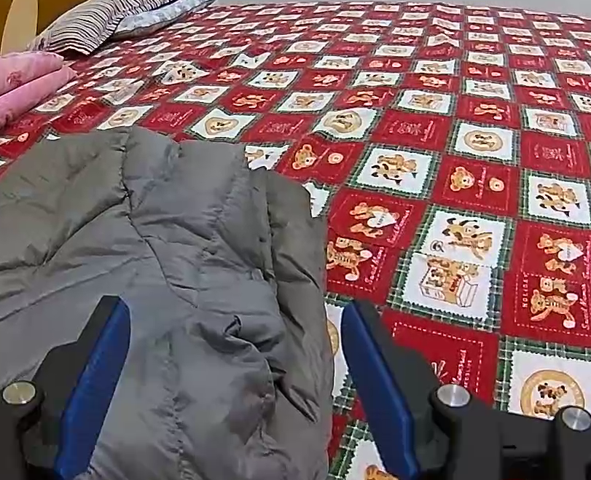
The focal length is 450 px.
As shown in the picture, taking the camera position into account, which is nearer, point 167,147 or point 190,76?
point 167,147

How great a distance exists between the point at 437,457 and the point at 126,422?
0.145 metres

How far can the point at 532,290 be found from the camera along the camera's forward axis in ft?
1.060

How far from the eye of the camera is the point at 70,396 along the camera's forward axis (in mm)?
74

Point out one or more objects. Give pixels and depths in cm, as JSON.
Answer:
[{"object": "bed", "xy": [557, 140], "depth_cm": 48.9}, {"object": "grey puffer jacket", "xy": [157, 271], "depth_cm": 27.7}]

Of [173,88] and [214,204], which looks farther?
[173,88]

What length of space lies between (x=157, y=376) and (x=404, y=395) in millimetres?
143

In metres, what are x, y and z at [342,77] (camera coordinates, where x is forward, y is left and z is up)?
(0.712, -0.084, 0.267)

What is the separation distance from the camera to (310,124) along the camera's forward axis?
58.5 cm

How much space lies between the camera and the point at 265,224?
0.334m

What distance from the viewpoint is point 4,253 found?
0.949 feet

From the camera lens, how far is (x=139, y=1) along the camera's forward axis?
4.151ft

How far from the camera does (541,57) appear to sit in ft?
2.410

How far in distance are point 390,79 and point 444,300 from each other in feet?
1.524

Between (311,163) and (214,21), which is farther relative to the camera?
(214,21)

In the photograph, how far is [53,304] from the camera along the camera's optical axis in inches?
9.92

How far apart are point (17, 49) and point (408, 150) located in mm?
1332

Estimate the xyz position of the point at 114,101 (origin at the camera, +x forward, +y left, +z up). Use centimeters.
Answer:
(74.4, 32.8, 25.1)
